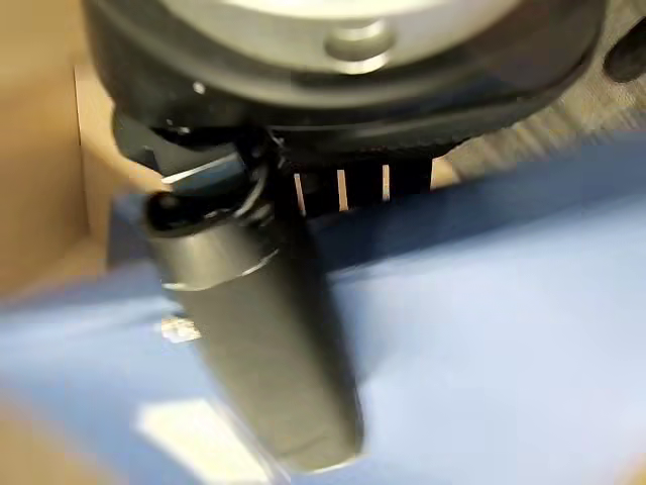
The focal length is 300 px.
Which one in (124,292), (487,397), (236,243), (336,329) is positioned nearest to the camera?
(236,243)

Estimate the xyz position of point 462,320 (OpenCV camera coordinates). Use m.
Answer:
(0.049, 0.024, 0.107)

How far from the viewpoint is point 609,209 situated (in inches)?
3.68

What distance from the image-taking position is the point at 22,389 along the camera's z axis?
142 mm

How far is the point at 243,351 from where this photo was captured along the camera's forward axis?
68mm

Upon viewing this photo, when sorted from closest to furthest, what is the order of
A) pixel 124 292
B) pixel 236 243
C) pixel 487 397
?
1. pixel 236 243
2. pixel 124 292
3. pixel 487 397

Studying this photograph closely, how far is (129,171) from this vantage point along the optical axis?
382mm

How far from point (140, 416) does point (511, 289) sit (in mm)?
177

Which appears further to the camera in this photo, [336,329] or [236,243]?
[336,329]

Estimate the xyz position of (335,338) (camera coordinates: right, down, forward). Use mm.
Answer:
(4, 23, 79)

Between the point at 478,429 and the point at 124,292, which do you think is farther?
the point at 478,429

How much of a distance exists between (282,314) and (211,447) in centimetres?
15.0

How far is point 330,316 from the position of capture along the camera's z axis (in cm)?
7.8

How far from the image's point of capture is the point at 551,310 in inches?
4.14

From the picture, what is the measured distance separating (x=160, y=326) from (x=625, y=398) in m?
0.196

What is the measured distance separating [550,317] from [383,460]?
0.119m

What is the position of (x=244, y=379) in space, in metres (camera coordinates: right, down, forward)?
(-0.018, 0.031, 0.073)

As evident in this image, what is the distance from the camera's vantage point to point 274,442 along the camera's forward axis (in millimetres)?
86

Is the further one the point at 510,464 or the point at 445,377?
the point at 510,464

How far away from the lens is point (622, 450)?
0.155 meters

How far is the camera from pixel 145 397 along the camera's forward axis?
14.2cm

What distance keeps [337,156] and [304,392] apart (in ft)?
0.189
